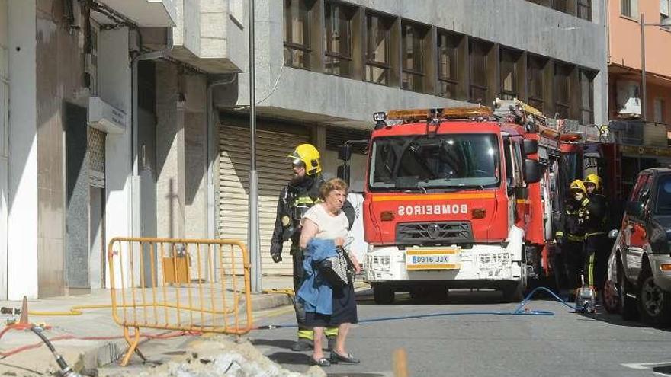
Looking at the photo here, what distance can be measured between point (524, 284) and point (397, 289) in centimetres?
183

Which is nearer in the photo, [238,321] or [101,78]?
[238,321]

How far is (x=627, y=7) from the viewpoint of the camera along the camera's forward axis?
156 feet

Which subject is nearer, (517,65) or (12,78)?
(12,78)

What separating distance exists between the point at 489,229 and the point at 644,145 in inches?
295

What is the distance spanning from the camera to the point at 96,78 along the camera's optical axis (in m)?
24.2

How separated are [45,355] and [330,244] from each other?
8.20ft

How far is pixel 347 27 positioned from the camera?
3288 centimetres

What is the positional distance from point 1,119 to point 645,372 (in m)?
10.9

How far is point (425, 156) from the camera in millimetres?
20078

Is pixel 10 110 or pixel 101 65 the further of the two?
pixel 101 65

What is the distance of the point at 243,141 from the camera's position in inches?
1249

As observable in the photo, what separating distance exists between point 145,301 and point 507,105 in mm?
10570

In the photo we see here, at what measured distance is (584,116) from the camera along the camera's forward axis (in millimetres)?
43938

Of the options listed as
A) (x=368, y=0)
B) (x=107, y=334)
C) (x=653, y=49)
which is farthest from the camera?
(x=653, y=49)

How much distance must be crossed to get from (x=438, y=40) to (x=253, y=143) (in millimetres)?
13733

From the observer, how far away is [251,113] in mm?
23344

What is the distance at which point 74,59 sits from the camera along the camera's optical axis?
21625 mm

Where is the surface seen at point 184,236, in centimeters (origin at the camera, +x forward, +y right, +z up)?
(2923, -311, -99)

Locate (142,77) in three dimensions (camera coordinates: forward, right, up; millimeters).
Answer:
(26812, -3647, 2109)

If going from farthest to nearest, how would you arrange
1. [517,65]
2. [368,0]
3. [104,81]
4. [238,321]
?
1. [517,65]
2. [368,0]
3. [104,81]
4. [238,321]

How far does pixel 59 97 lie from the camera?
818 inches

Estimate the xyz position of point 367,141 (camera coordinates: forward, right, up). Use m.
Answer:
(20.55, 0.46, 0.69)
